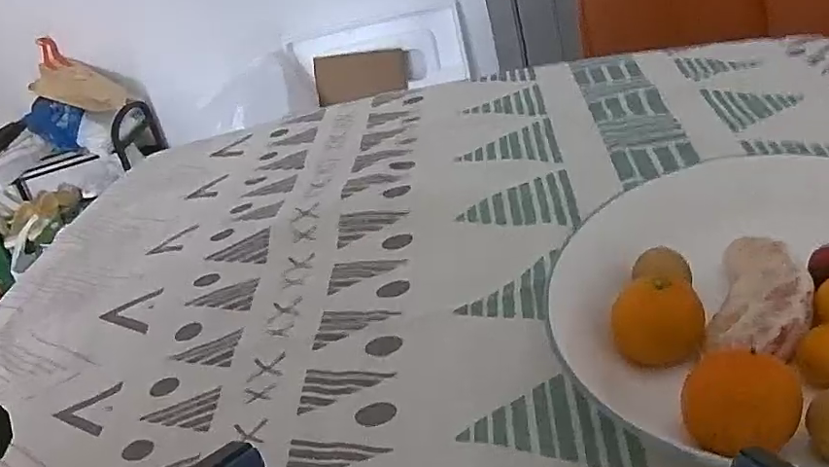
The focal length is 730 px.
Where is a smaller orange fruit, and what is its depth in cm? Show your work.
Location: (657, 315)
Endpoints: (610, 322), (706, 322)
Apparent span = 706 − 610 = 96 px
Real span ≈ 3.9 cm
Depth = focal length × real span ÷ apparent span = 730 × 3.9 ÷ 96 = 29.7 cm
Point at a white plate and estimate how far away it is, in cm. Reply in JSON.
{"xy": [809, 201], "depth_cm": 34.1}
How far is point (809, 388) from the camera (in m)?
0.263
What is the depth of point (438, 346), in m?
0.345
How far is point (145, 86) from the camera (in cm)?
187.7
